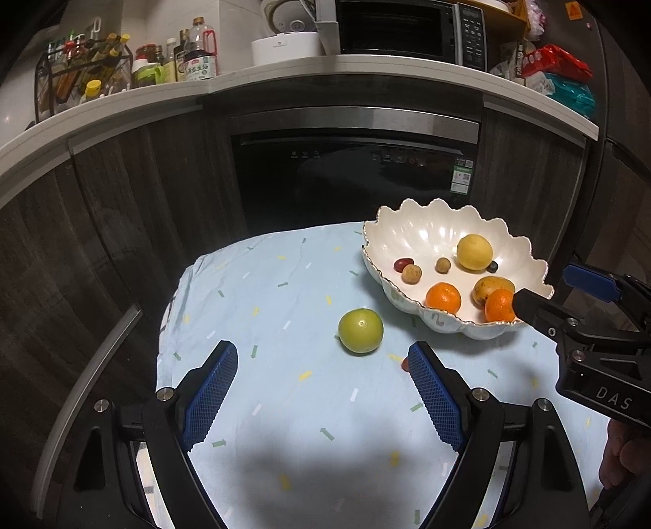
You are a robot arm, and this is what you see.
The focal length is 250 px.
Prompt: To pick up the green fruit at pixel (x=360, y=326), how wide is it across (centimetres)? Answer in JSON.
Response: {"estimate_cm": 4.7}

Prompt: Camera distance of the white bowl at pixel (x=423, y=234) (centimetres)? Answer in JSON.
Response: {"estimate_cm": 39.9}

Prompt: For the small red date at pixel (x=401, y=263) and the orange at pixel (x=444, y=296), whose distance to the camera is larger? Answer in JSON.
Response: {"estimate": "small red date"}

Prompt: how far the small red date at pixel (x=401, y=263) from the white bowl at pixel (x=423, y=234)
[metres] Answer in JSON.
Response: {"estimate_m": 0.097}

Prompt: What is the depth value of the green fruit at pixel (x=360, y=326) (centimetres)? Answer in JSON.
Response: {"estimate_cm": 24.5}

